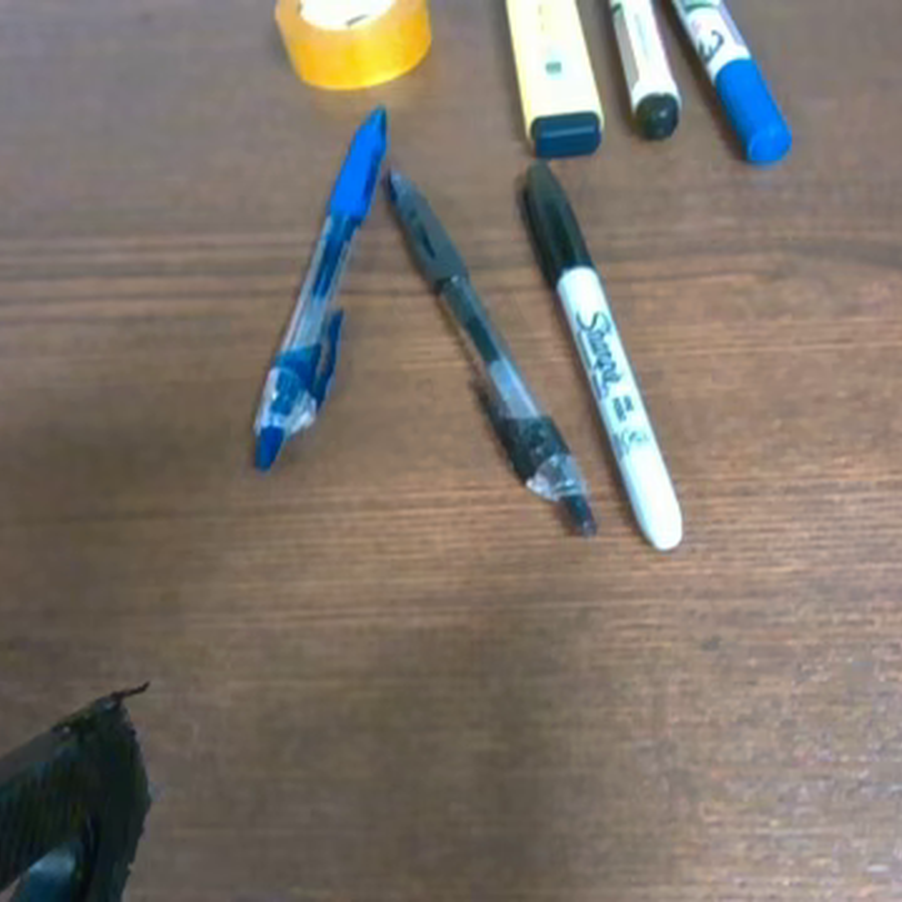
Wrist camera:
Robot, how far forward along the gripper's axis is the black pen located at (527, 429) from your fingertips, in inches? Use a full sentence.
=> The black pen located at (527, 429) lies ahead of the gripper tips, along the gripper axis, by 4.9 inches.
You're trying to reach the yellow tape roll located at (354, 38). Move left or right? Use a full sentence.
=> Aligning the TCP with the yellow tape roll located at (354, 38) requires a shift to the left.
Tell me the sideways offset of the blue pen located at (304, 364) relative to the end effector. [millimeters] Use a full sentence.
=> The lateral shift required before the jaws line up with the blue pen located at (304, 364) is 67 millimeters to the left.
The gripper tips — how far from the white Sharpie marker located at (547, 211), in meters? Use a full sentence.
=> The white Sharpie marker located at (547, 211) lies roughly 0.188 meters from the fingertips.
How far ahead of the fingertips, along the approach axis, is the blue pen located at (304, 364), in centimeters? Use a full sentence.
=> The forward distance from the fingertips along the tool axis to the blue pen located at (304, 364) is 14.2 centimeters.
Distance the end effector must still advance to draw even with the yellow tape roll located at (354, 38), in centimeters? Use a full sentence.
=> Measured along the approach axis, the fingertips are short of the yellow tape roll located at (354, 38) by 25.1 centimeters.
